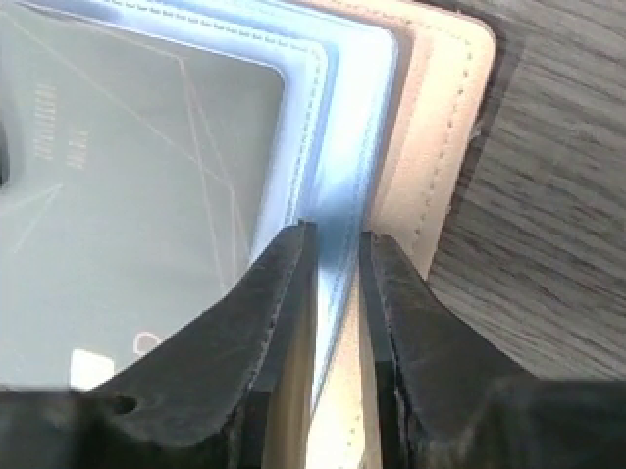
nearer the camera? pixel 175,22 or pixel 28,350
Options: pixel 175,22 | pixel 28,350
pixel 175,22
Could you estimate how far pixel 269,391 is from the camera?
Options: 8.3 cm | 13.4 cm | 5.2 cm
8.3 cm
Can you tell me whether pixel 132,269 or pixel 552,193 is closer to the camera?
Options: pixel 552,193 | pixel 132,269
pixel 552,193
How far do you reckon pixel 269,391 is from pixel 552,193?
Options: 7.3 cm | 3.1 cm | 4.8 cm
7.3 cm
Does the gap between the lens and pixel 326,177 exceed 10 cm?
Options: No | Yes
Yes
